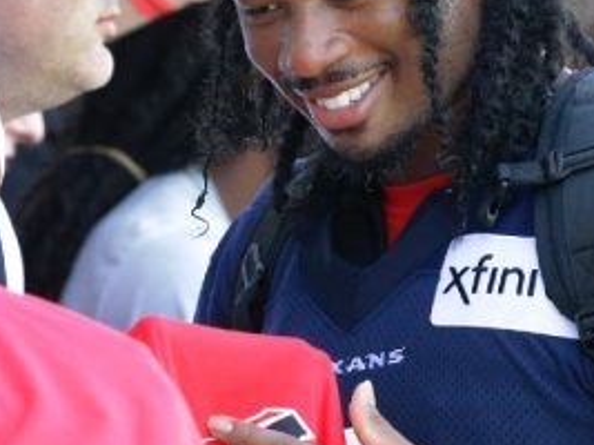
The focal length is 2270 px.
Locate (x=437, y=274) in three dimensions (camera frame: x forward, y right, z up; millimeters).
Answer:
(2722, 166, -62)

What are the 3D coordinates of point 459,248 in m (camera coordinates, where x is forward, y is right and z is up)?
(2.71, 0.19, -0.03)

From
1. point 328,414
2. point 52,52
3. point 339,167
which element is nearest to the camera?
point 328,414

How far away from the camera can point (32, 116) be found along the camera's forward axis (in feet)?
13.7

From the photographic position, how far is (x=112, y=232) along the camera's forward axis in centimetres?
429

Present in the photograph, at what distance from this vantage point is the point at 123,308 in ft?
13.5

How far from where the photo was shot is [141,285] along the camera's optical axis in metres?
4.11

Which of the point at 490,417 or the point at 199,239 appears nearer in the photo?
the point at 490,417

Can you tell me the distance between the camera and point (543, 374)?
259 cm

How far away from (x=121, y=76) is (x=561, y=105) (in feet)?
6.83

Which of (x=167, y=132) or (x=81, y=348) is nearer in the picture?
(x=81, y=348)

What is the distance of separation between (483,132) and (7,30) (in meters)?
1.40

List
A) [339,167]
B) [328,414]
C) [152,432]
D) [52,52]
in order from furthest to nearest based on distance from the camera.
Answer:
1. [52,52]
2. [339,167]
3. [328,414]
4. [152,432]

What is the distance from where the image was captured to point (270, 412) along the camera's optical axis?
2.39 m

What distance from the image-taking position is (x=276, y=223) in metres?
3.01

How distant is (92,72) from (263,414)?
1.68m

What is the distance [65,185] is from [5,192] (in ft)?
1.40

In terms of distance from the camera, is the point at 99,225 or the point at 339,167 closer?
the point at 339,167

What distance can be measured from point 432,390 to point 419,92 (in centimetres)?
38

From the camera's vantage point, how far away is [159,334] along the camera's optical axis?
2.37 metres

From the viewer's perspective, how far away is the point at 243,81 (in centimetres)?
319

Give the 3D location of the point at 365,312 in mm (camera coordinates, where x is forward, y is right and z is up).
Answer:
(2759, 83, -109)

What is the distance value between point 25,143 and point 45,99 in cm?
87
